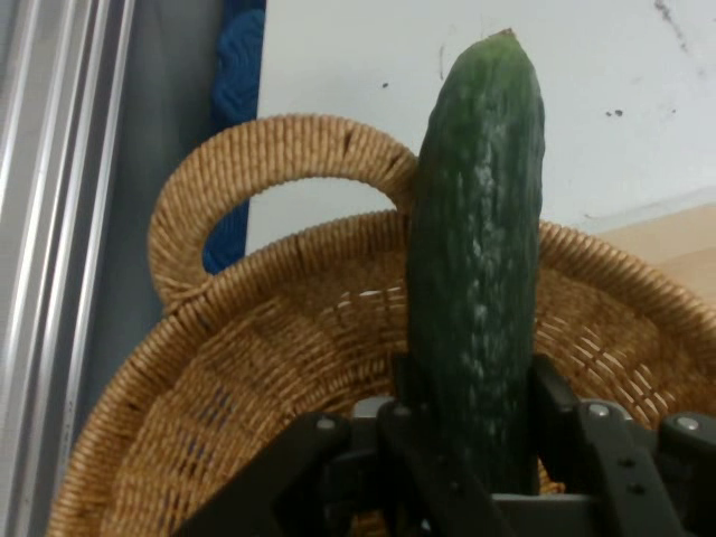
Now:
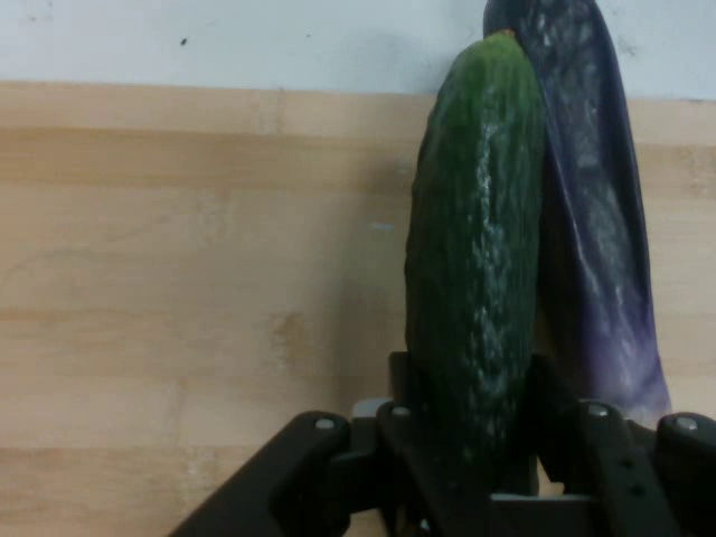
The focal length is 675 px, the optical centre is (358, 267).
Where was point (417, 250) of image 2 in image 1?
moved
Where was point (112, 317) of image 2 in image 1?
out of view
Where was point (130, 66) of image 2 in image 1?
out of view
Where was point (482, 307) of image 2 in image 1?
moved
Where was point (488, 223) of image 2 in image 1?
moved
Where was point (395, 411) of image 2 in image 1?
on the gripper
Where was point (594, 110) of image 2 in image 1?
out of view
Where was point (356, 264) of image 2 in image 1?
out of view
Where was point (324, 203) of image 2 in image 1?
out of view
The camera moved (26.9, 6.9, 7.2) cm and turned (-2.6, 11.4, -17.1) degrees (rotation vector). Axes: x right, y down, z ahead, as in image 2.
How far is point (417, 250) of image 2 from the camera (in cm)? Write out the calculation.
Same point in image 1: it moved, so can't triangulate
Estimated depth ≈ 16.8 cm
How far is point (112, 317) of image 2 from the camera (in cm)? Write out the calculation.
Same point in image 1: out of view, so can't triangulate
Estimated depth ≈ 24.5 cm
